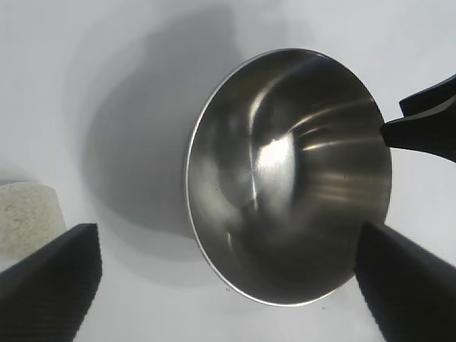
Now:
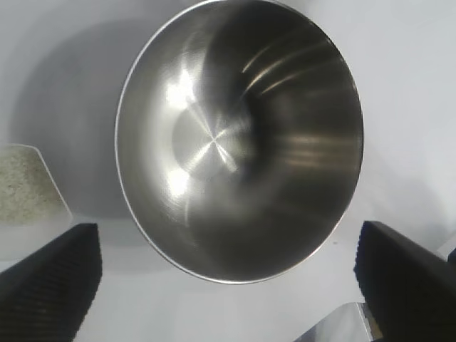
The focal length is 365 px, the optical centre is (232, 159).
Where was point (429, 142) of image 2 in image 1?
[422, 215]
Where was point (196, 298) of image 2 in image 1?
out of view
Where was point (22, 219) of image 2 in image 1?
[22, 253]
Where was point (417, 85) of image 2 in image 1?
[412, 160]
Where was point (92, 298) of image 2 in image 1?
on the gripper
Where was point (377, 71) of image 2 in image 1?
hidden
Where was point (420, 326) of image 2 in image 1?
on the gripper
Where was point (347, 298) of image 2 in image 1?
out of view
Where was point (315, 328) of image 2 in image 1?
out of view
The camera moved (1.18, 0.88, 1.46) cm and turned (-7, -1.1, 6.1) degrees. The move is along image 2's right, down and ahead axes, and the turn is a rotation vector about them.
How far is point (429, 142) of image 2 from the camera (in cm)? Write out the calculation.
Same point in image 1: (422, 215)
Lens distortion: small
Corrected for the turn = (422, 215) rotated by (7, 1.1, -6.1) degrees = (432, 150)
Shift in y = 150 - 142 = 8 px, too small to triangulate
Depth by eye: about 47.9 cm
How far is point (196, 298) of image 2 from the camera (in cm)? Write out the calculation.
Same point in image 1: out of view, so can't triangulate
Depth by eye: about 38.9 cm
